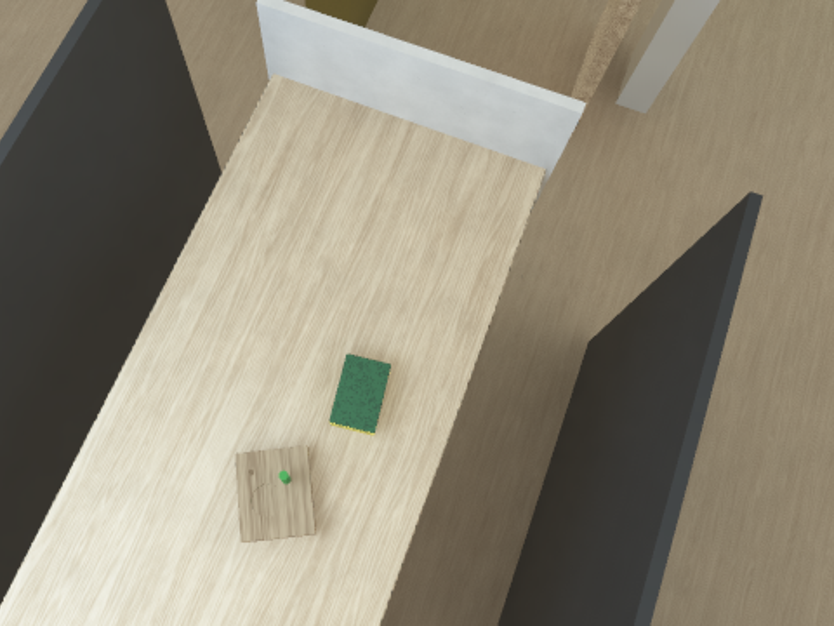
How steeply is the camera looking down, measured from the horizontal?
~71°.
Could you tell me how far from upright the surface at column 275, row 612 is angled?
~90°.
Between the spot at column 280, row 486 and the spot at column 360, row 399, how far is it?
~17 cm.
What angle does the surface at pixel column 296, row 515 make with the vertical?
~90°.
